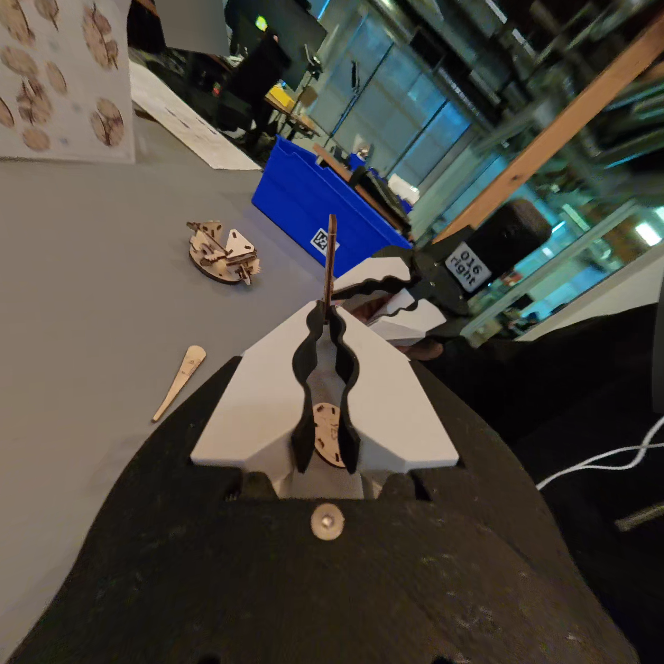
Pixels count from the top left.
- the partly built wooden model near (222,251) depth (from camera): 239 mm.
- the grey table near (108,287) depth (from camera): 180 mm.
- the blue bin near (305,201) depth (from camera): 424 mm.
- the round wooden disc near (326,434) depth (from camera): 214 mm.
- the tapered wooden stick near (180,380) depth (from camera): 165 mm.
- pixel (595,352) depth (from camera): 287 mm.
